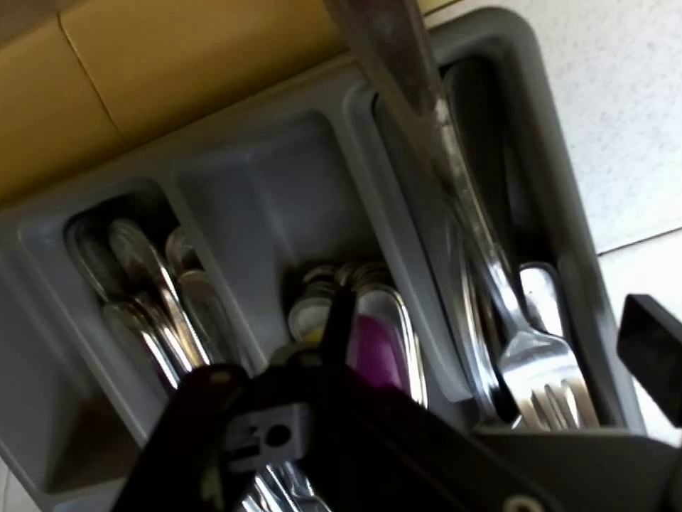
* **deeper object, the point at x=630, y=456 vs the point at x=148, y=88:** The point at x=148, y=88.
* **3D dist the point at x=99, y=40 to the point at x=84, y=376:** 15.6cm.
* **the point at x=569, y=65 to the point at x=148, y=88 dist:** 15.7cm.
* **range to the point at x=84, y=376:** 26.6cm.
* **viewer distance to the point at x=99, y=40:** 20.4cm.
* **closer to viewer the point at x=569, y=65 vs the point at x=175, y=246:** The point at x=569, y=65.
* **viewer distance to the point at x=25, y=64:** 21.3cm.
* **Euclidean the point at x=630, y=456–the point at x=25, y=64:** 23.9cm.
